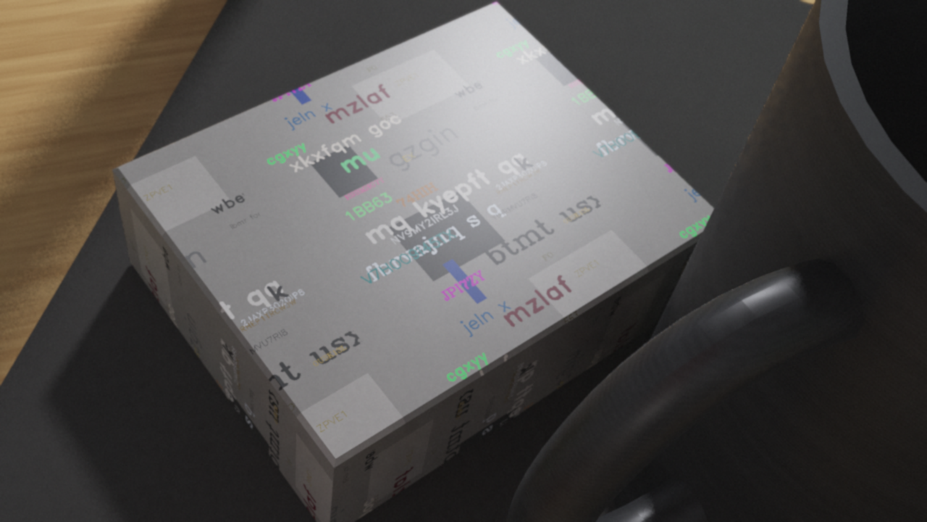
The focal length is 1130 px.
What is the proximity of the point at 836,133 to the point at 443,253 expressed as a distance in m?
0.085

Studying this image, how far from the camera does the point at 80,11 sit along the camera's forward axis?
0.875 feet

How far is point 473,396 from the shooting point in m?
0.184

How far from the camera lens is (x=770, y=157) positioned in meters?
0.136

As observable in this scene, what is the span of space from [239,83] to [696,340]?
0.518ft

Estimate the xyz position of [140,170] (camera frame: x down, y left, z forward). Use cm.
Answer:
(-1.6, 5.6, 19.4)

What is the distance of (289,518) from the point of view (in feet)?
0.626

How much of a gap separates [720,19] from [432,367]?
146 millimetres

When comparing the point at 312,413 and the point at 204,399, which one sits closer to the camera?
the point at 312,413

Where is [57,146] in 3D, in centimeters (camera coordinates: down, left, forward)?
(-2.5, 8.7, 24.2)

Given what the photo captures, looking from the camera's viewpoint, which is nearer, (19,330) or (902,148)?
(902,148)

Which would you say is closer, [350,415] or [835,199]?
[835,199]

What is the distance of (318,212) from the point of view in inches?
7.63

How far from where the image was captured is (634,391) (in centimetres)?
11.7

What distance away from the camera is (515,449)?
0.204 m

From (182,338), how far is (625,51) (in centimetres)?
12.7

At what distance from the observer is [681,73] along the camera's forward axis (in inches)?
10.55
